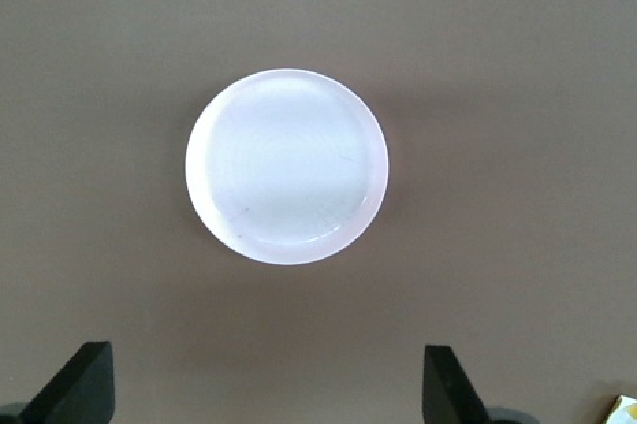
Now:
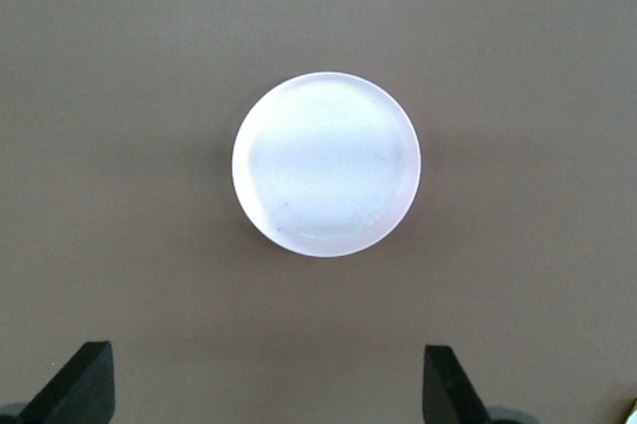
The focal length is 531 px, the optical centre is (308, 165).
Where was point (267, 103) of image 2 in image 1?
[220, 103]
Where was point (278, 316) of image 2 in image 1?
[244, 324]
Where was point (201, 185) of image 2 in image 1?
[155, 191]
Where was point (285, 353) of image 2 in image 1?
[253, 361]
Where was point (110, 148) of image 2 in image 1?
[55, 154]
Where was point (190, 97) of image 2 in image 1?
[138, 98]
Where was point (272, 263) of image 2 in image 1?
[235, 270]
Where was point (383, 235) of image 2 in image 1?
[351, 240]
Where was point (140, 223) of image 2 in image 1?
[92, 232]
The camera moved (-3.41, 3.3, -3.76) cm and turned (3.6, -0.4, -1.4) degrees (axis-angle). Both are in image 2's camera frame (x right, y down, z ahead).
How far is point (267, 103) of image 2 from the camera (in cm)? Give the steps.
In image 1: (220, 103)
Lens distortion: small
With the camera's turn undone = (220, 103) rotated by (-3.6, 0.4, 1.4) degrees = (225, 135)
Disparity in x = 225 − 267 = -42 px
Pixels from centre = 225 − 308 = -83 px
Depth = (focal length × move right − pixels from centre × move ahead) / disparity = (531 × (-3.41) − (-83) × (-3.76)) / (-42) = (-1810.71 − 312.08) / (-42) = -2122.79 / (-42) = 50.5 cm
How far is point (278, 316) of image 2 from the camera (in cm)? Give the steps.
In image 1: (244, 324)
Lens distortion: small
With the camera's turn undone = (244, 324) rotated by (-3.6, 0.4, 1.4) degrees = (242, 359)
Disparity in y = 359 − 316 = 43 px
Pixels from centre = 359 − 165 = 194 px
Depth = (focal length × move down − pixels from centre × move ahead) / disparity = (531 × 3.3 − 194 × (-3.76)) / 43 = (1752.3 − (-729.44)) / 43 = 2481.74 / 43 = 57.7 cm
